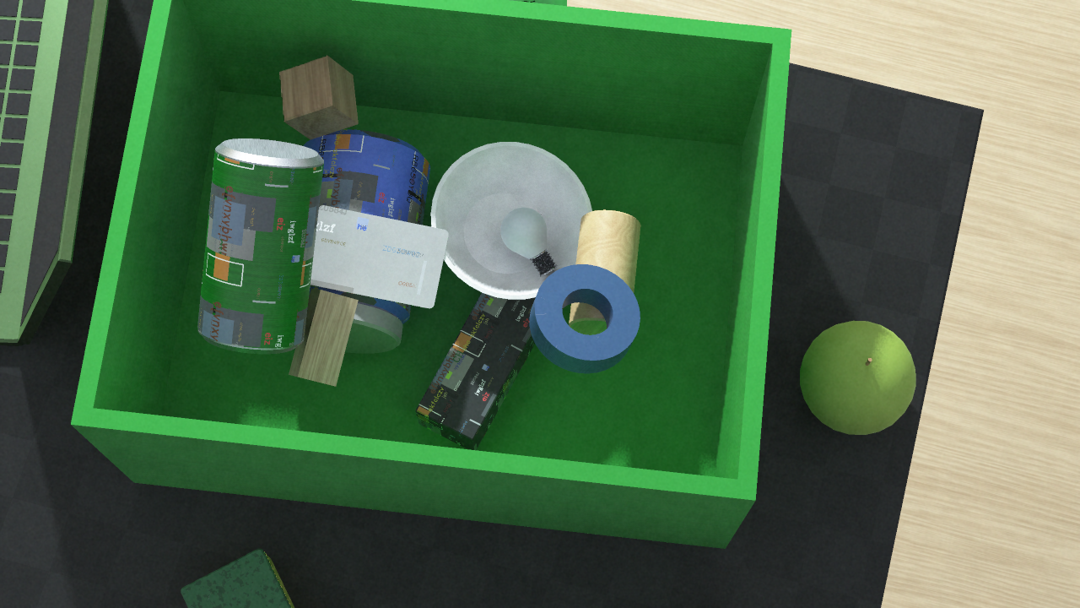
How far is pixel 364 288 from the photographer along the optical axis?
1.134 m

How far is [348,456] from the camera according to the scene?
102.5 centimetres

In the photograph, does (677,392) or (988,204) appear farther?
(988,204)

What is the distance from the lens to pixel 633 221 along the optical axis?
1.138m

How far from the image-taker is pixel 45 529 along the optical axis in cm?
118.0

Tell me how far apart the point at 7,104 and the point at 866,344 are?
0.625m

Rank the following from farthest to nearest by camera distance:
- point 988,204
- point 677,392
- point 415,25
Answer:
point 988,204, point 677,392, point 415,25

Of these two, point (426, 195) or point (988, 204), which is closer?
point (426, 195)

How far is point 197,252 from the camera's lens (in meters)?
1.235

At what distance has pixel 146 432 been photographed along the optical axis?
1.026 m

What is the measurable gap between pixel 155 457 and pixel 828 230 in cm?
48.9

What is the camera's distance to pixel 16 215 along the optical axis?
48.55 inches

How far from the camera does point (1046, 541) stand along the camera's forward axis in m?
2.107

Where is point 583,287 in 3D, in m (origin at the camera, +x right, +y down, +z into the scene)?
(0.027, -0.010, 1.092)

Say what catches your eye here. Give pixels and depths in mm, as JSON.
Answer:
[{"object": "cube", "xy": [318, 97], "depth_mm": 1141}, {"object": "bowl", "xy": [488, 202], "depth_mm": 1192}]

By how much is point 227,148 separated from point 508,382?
25.6cm

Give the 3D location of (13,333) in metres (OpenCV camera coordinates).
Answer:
(-0.360, 0.020, 1.208)

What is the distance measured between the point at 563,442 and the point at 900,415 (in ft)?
0.740
